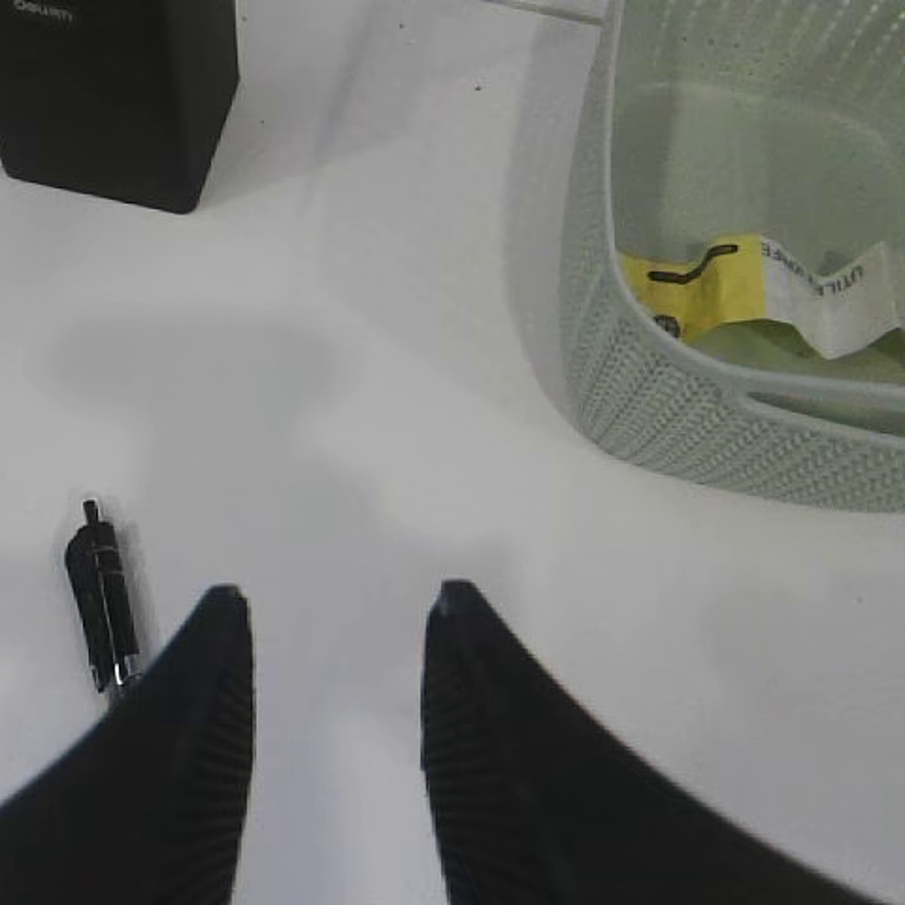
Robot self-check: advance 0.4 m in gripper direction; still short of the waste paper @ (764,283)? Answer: no
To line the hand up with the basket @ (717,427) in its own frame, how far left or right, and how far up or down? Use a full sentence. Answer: The gripper should go 0.105 m to the right and 0.032 m down.
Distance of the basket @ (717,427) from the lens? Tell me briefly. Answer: Measured from the camera, the basket @ (717,427) is 0.249 m away.
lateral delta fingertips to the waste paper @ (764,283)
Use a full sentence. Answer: The side offset from the fingertips to the waste paper @ (764,283) works out to 0.146 m to the right.
